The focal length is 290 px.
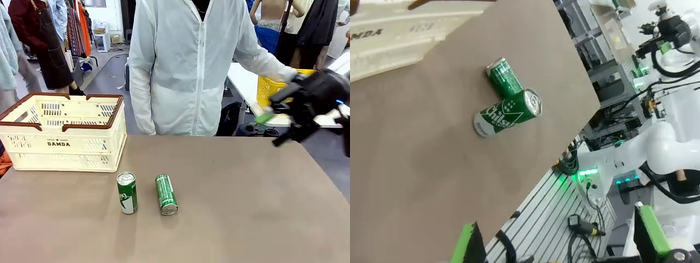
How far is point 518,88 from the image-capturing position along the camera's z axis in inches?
25.84

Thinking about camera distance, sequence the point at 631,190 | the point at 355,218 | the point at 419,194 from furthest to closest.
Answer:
the point at 631,190
the point at 419,194
the point at 355,218

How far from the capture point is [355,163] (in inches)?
14.05

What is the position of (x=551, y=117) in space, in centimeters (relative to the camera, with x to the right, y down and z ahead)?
(8.1, -4.4, 88.0)

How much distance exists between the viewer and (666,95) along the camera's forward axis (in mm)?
3027

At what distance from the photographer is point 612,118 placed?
273.5 centimetres

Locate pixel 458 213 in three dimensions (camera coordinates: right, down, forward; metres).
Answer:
(-0.121, 0.147, 0.495)

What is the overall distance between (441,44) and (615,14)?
8.226 ft

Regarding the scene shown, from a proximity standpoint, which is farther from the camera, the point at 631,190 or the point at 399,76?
the point at 631,190

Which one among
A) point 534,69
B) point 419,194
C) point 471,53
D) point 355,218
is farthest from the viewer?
point 534,69

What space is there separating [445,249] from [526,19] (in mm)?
786

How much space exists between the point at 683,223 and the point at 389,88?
144.7 cm

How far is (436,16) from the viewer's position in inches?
12.55

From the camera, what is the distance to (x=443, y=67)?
587mm

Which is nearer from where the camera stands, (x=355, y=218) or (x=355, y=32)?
(x=355, y=32)

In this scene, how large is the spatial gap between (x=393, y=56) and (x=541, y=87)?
21.96 inches

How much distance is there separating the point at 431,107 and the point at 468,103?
11.3 cm

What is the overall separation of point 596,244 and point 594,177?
0.868 ft

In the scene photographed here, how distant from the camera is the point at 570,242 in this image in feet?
2.982

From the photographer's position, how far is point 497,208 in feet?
1.903

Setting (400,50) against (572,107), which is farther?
(572,107)

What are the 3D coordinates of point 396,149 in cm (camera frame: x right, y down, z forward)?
(-20.7, 2.8, 42.7)

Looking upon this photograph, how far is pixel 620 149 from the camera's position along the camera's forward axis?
1.017 metres
